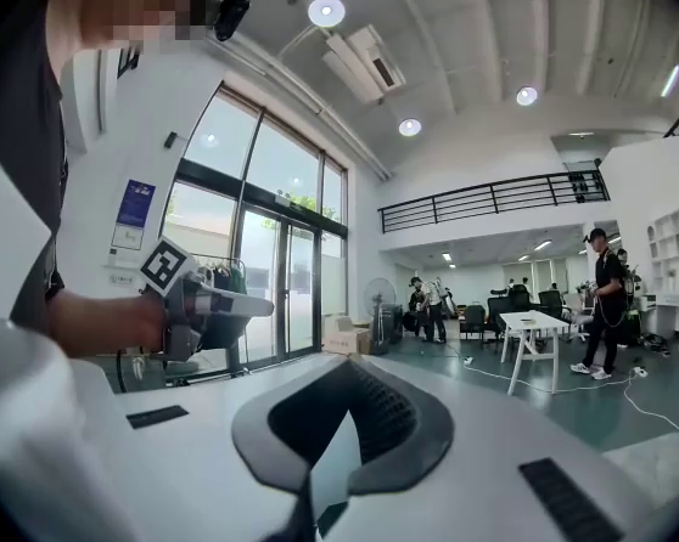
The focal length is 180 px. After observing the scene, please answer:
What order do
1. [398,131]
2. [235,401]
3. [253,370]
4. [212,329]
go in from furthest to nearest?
[398,131] > [253,370] > [235,401] > [212,329]

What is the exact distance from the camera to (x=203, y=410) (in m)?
1.25

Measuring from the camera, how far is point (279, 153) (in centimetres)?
298.6

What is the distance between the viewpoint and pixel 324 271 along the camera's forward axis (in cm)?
370.6

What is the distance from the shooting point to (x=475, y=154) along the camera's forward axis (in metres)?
3.53

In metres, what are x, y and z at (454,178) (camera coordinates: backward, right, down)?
(-3.906, 2.936, -2.401)

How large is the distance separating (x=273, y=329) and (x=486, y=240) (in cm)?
486.6

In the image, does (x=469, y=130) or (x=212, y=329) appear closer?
(x=212, y=329)

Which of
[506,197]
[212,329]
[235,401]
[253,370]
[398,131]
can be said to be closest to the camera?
[212,329]

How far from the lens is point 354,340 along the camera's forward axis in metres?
2.90

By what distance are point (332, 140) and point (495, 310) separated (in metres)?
4.91

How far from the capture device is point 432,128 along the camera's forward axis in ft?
13.72

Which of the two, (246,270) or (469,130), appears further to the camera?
(469,130)

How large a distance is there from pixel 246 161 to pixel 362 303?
3528 millimetres

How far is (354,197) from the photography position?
4.27m

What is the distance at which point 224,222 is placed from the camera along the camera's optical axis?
2.24 meters

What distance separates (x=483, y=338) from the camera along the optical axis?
3124 mm

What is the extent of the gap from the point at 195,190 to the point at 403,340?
473.1 centimetres

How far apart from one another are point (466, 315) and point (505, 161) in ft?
12.84

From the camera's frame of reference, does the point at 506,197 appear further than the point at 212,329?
Yes

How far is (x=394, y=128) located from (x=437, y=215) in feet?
9.31

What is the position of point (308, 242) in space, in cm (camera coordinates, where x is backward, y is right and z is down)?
(-342.8, -58.8, -53.7)

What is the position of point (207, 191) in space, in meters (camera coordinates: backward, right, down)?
(-2.034, -1.747, -1.029)
